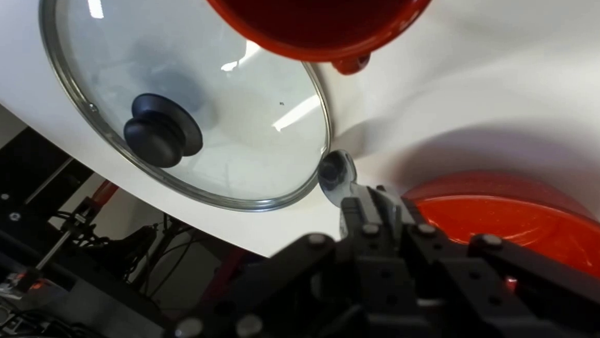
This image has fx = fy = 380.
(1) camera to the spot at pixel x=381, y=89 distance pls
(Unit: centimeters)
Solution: Around 24.8 centimeters
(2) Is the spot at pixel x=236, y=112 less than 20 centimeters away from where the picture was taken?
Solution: No
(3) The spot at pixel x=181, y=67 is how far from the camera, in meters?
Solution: Around 0.288 meters
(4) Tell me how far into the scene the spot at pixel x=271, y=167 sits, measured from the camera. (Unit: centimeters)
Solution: Around 33.9 centimeters
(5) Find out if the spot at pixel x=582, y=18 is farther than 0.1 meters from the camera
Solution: Yes
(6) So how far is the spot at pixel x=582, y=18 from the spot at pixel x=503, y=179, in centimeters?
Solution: Around 9.2 centimeters
